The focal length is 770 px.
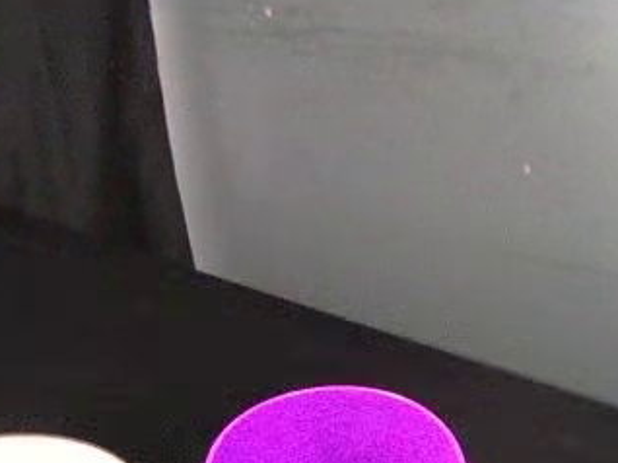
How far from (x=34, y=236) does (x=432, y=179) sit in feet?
1.318

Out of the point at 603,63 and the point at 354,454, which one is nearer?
the point at 354,454

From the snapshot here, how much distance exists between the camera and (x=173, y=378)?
1.570ft

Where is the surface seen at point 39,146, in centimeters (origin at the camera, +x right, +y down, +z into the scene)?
(-33.6, -10.6, 94.3)

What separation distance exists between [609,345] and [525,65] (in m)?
0.278

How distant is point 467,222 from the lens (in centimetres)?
79.2

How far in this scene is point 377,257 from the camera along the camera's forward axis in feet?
2.879

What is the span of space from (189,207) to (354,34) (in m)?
0.374

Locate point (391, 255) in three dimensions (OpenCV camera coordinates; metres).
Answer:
(0.092, 0.027, 0.865)

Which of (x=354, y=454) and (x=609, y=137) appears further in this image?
(x=609, y=137)

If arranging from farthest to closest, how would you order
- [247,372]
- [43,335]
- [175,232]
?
[175,232] → [43,335] → [247,372]

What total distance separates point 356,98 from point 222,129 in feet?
0.698

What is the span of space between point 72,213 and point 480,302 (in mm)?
516

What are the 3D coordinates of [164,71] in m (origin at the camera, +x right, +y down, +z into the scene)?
(-0.191, -0.211, 0.998)

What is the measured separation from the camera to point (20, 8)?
2.907 ft

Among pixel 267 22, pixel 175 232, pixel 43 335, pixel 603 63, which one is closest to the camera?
pixel 43 335

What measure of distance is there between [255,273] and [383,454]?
0.857m

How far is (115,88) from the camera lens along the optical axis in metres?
0.911

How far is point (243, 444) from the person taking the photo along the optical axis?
15.7 centimetres

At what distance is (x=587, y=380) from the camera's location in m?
0.765

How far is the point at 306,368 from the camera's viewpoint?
48.5cm

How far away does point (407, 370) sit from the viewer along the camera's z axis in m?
0.479

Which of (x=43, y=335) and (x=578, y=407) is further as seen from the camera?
(x=43, y=335)
